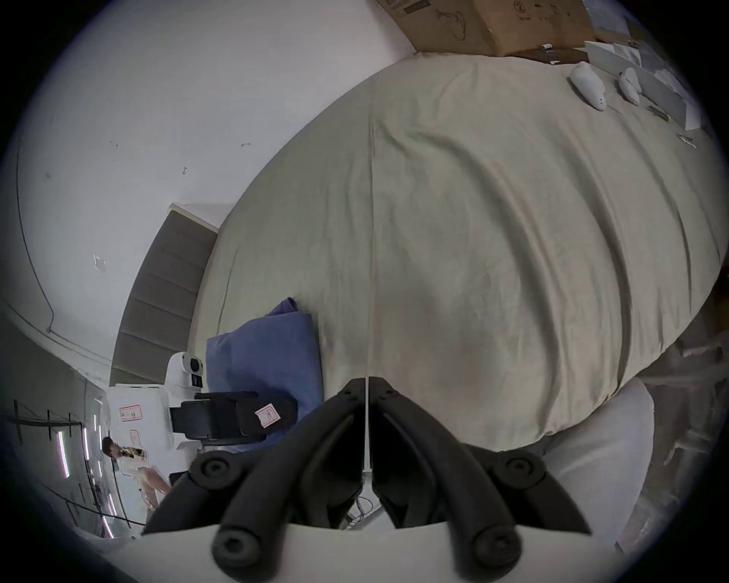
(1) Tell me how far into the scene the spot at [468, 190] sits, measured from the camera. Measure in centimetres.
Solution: 18.2 cm.
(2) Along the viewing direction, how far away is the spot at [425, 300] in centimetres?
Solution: 17.6 cm.
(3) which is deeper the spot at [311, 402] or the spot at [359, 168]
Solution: The spot at [359, 168].
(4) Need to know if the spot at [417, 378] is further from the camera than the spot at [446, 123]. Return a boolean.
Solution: False
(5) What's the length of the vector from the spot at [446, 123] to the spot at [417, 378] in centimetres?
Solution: 32.8 cm.
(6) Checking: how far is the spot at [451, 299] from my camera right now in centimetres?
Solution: 16.3 cm.
